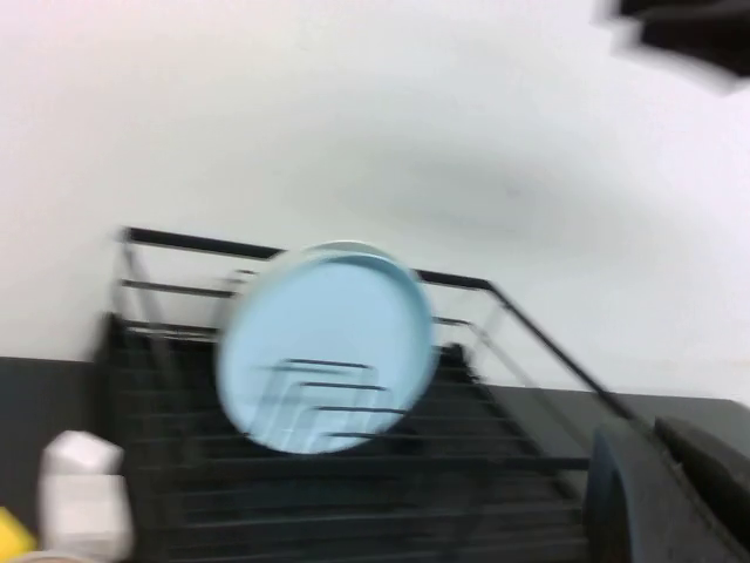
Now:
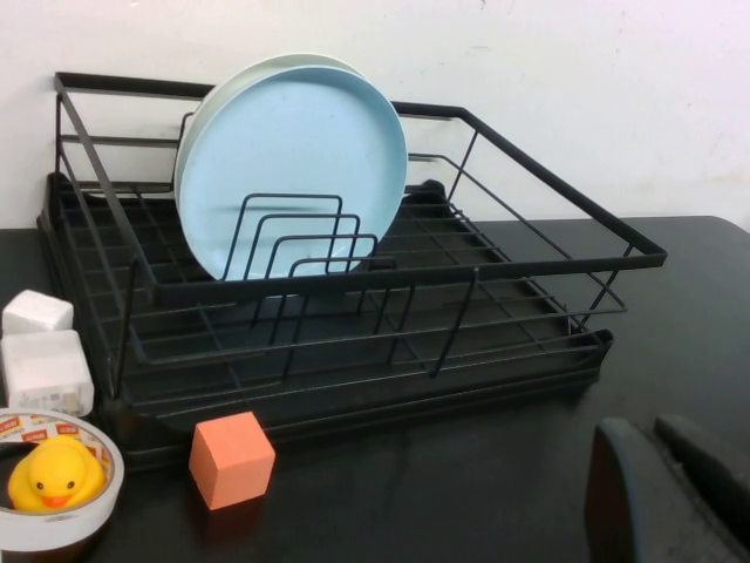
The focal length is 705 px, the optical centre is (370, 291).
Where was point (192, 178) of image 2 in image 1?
[237, 340]
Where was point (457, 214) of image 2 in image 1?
[478, 379]
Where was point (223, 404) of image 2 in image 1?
out of view
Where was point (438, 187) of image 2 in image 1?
[461, 350]
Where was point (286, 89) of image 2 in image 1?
[329, 270]
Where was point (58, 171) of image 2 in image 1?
[111, 311]
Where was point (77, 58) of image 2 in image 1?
[150, 219]
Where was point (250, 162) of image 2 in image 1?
[291, 327]
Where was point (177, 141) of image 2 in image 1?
[225, 294]
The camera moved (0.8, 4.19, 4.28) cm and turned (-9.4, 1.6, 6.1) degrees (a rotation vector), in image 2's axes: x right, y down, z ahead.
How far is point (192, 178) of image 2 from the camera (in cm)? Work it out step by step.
Same point in image 1: (237, 340)
Lens distortion: small
With the camera's turn undone = (237, 340) rotated by (9.4, -1.6, -6.1) degrees = (216, 239)
Parallax in y = 239 - 178 = 61 px
Pixels from centre = 239 - 291 = -52 px
Depth = (focal length · move down - pixels from centre · move ahead) / parallax = (705 · 4.19 - (-52) · 4.28) / 61 = (2953.95 - (-222.56)) / 61 = 3176.51 / 61 = 52.1 cm
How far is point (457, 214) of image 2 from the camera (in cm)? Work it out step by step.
Same point in image 1: (478, 379)
Lens distortion: small
With the camera's turn undone = (478, 379) rotated by (9.4, -1.6, -6.1) degrees = (460, 252)
Parallax in y = 252 - 214 = 38 px
Pixels from centre = 252 - 291 = -39 px
Depth = (focal length · move down - pixels from centre · move ahead) / parallax = (705 · 4.19 - (-39) · 4.28) / 38 = (2953.95 - (-166.92)) / 38 = 3120.87 / 38 = 82.1 cm
